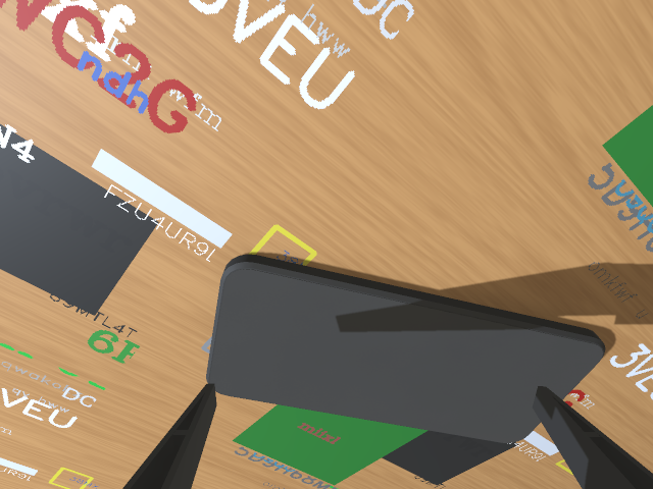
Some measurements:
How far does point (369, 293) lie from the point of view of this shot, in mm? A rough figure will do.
140
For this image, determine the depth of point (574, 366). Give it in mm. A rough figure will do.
160
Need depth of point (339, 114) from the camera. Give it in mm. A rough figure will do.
114
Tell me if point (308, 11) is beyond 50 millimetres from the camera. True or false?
true
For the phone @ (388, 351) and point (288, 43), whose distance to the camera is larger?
phone @ (388, 351)
